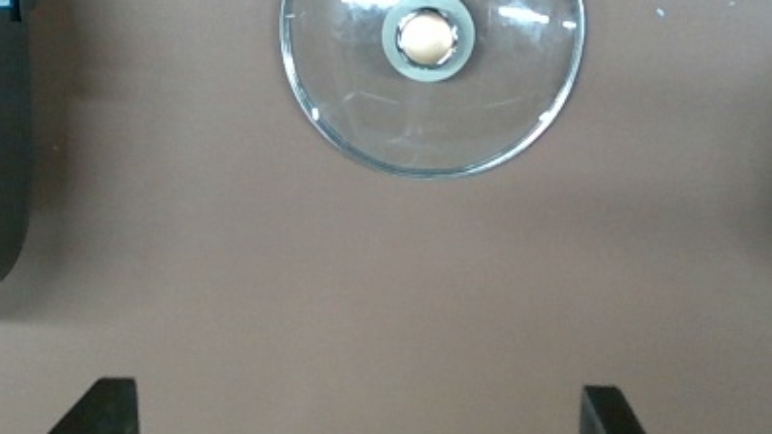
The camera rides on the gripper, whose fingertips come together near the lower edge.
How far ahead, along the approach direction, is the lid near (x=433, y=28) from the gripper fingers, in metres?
Still 0.393 metres.

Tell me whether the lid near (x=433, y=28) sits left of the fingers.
No.

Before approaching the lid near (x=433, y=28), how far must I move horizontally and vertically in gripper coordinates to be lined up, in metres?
It's 0.028 metres to the right and 0.111 metres up.

